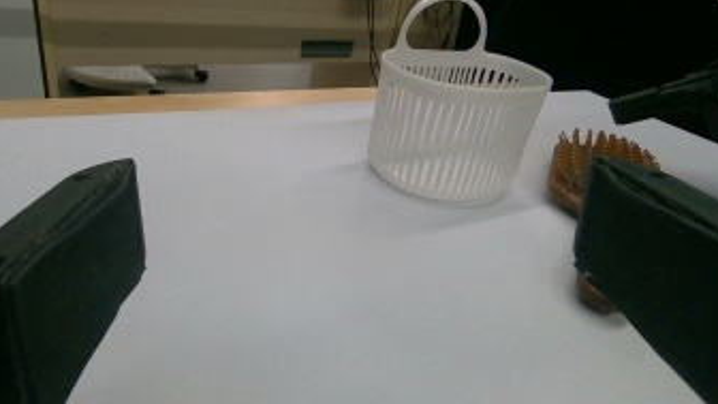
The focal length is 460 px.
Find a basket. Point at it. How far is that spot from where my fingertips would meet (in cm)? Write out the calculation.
Where the fingertips would meet: pixel (352, 174), depth ≈ 11.2 cm
Basket: pixel (458, 101), depth ≈ 30.6 cm
Ahead = object depth - fingertip depth = 30.6 - 11.2 = 19.4 cm
Right of the fingertips ≈ 8.9 cm
Down from the fingertips ≈ -3.6 cm
Distance = √(ahead² + right² + down²) = √(19.4² + 8.9² + (-3.6)²) = 21.6 cm
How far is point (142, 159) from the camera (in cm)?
34.9
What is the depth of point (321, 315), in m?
0.234
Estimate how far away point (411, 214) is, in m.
0.329
